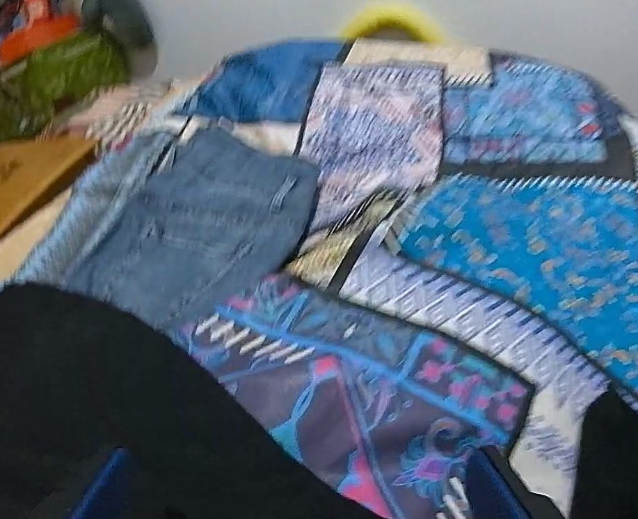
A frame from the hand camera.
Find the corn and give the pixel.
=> not visible
Do you have the patterned blue bedspread in sight? (yes/no)
=> yes
